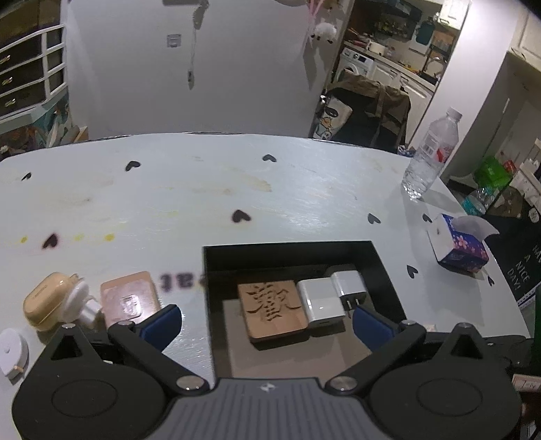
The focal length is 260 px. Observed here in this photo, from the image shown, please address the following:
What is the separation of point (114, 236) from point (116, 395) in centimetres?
31.7

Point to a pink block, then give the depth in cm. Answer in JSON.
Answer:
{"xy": [130, 299], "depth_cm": 23.7}

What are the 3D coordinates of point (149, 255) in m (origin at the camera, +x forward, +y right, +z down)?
(0.302, -0.153, 0.042)

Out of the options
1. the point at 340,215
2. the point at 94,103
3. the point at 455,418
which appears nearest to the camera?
the point at 455,418

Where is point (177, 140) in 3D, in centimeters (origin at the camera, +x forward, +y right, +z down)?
(49.3, -18.9, -16.7)

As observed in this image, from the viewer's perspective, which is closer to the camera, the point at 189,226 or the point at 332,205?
the point at 189,226

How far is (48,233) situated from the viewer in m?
0.283

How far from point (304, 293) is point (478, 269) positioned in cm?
39.5

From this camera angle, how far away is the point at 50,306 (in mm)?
188

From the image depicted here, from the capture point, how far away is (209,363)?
0.230 metres

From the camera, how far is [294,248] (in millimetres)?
279

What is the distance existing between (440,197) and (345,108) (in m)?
0.665

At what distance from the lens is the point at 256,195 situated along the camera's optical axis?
0.418 m

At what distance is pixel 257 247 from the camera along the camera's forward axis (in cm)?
26.4

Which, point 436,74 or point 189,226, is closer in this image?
point 189,226

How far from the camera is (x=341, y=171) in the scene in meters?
0.530

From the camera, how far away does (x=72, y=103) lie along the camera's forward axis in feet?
2.654

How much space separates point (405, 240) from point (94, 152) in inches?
24.54

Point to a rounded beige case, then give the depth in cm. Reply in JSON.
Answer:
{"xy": [47, 304], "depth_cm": 18.6}
